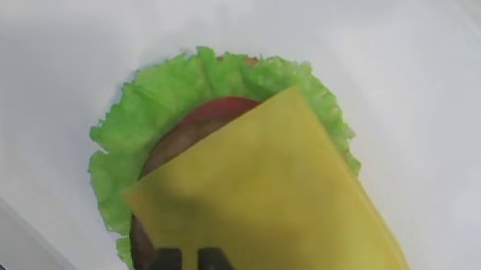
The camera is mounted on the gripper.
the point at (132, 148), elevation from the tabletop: 21mm
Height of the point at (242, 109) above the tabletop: 35mm
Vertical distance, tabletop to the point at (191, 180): 45mm
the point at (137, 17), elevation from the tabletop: 0mm
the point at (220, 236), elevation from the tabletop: 44mm
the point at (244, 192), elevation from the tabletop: 44mm
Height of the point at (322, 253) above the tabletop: 41mm
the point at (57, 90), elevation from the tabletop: 0mm
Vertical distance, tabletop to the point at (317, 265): 41mm
